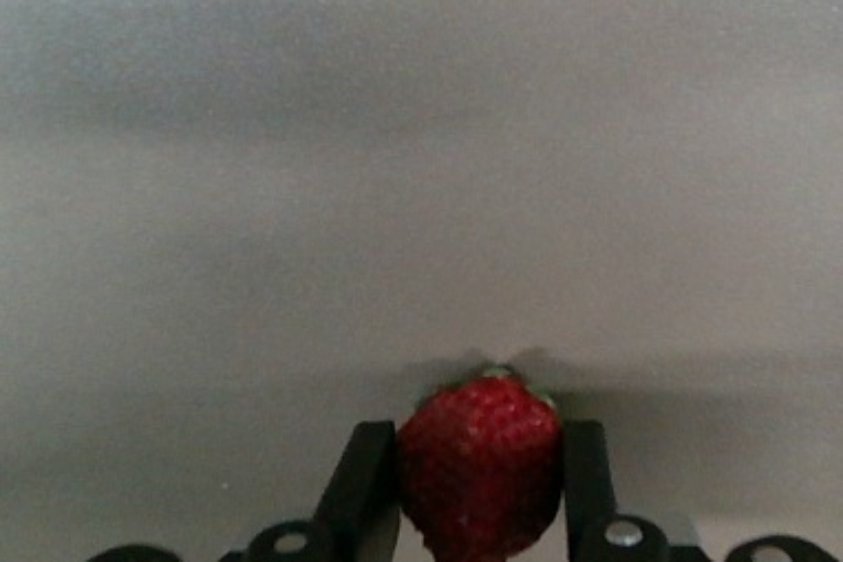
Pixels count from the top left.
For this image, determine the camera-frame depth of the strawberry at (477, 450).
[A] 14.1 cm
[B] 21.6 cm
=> A
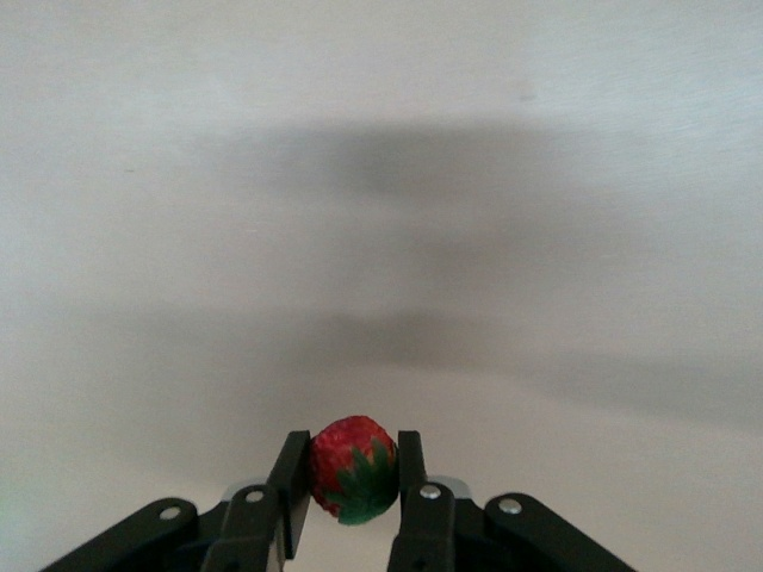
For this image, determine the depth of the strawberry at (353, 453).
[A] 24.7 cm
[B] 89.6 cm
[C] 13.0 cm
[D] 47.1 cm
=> C
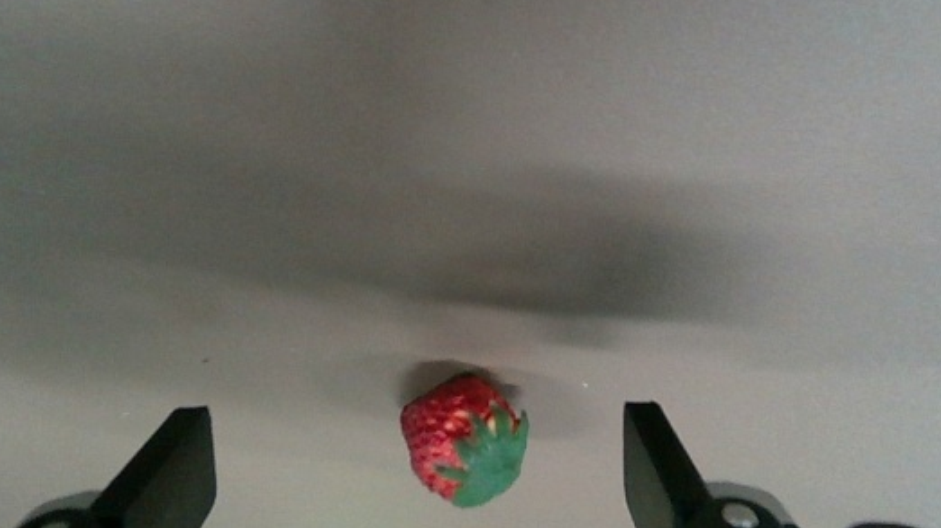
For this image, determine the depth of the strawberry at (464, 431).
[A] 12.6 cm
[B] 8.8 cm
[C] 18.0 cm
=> C
